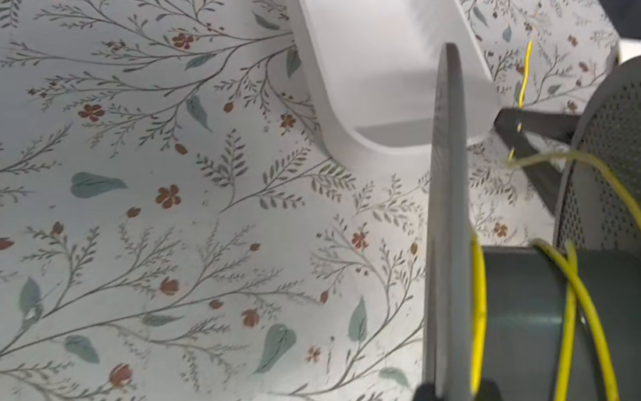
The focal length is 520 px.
> depth of point (598, 27)
I need it in millimetres. No need to be exact.
about 646 mm
> I want to know how far point (553, 282) is from point (625, 244). I need it in millimetres. No need to be exact.
about 36 mm
> So is point (535, 218) further from the camera than 400 mm, would you say?
yes
> Can you tell how far point (83, 272) is from the camera? I need it in millimetres. No need to be exact.
about 391 mm
> What's the depth of point (625, 244) in this frame? I need it in millimetres. No need to be exact.
about 151 mm
> Does the gap between the lens and point (3, 350) exceed 790 mm?
no
> Need depth of point (537, 96) from the camera. I need it in millimetres. No need to be exact.
about 560 mm
